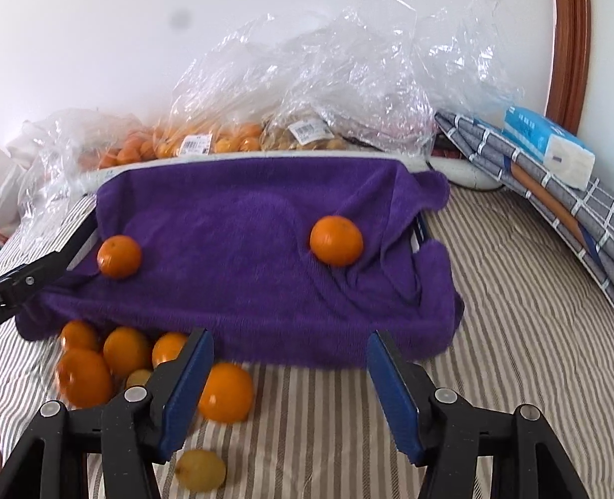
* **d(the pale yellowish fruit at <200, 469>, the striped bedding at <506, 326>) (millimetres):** 228
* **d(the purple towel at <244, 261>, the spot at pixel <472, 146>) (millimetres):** 289
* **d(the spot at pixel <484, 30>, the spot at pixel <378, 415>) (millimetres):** 345
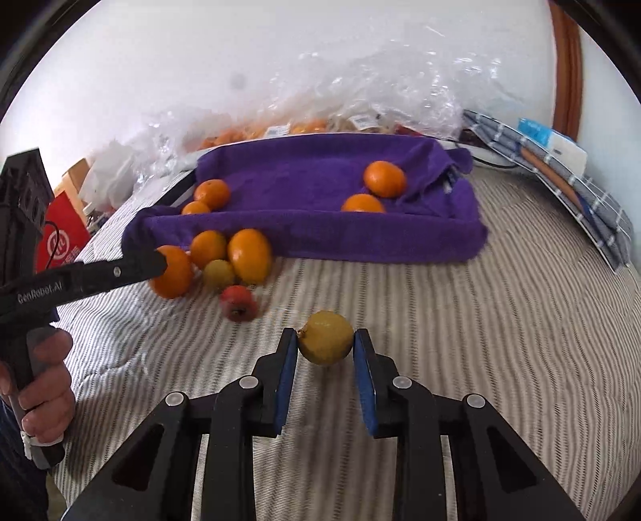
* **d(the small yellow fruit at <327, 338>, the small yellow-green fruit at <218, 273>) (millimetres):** 102
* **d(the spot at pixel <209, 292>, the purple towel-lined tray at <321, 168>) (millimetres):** 205
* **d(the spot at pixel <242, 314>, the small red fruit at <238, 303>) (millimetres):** 8
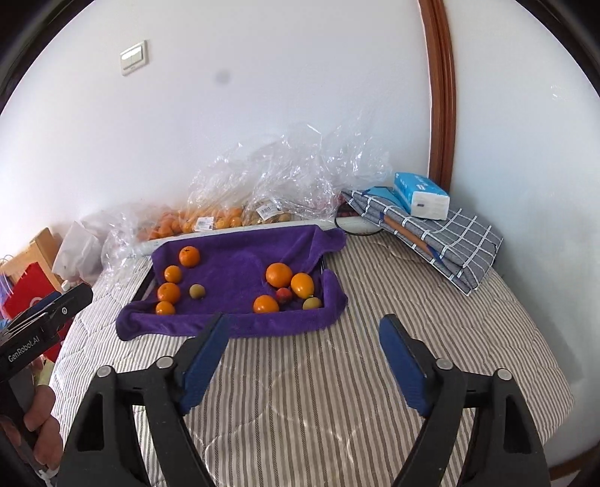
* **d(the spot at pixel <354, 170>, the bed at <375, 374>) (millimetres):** 301
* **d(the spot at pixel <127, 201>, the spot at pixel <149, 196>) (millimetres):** 92
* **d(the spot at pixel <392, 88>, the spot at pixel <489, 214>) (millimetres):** 404
